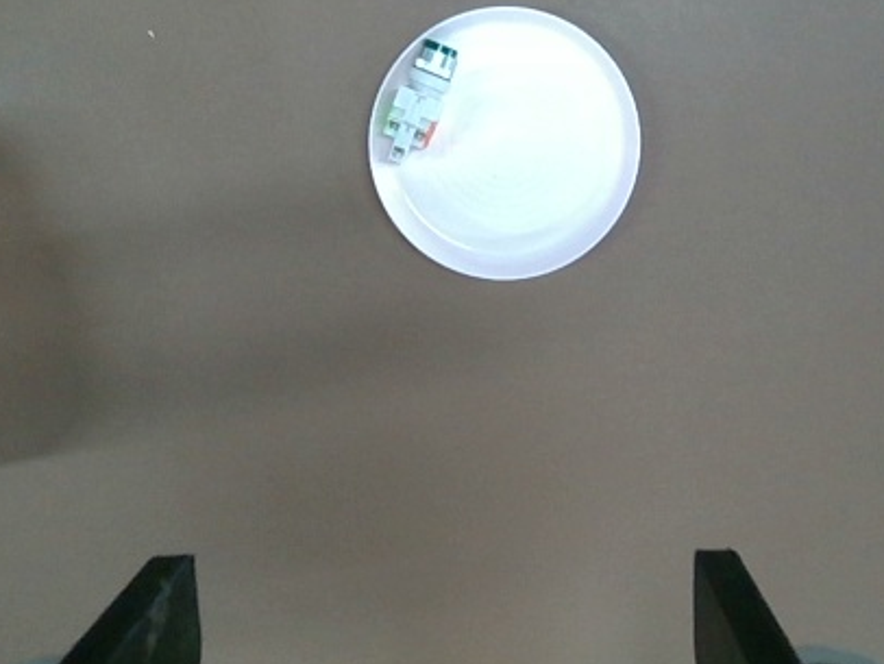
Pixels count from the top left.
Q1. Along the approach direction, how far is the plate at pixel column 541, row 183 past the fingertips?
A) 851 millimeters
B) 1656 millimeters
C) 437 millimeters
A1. C)

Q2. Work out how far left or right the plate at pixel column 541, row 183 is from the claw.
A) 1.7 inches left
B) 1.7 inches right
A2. B)

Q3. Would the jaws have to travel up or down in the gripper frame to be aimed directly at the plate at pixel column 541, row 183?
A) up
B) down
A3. A)

